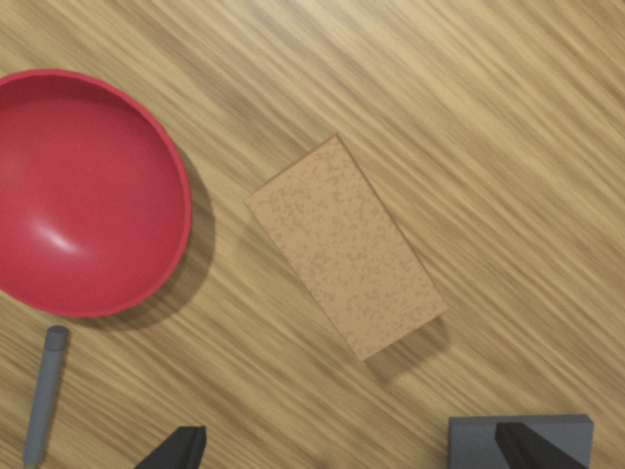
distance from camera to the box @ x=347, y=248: 19 cm
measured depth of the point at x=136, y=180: 28 cm
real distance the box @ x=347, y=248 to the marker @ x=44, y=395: 24 cm
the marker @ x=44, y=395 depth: 31 cm
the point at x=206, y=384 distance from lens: 31 cm
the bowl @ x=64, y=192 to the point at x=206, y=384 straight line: 15 cm
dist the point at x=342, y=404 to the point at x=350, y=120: 19 cm
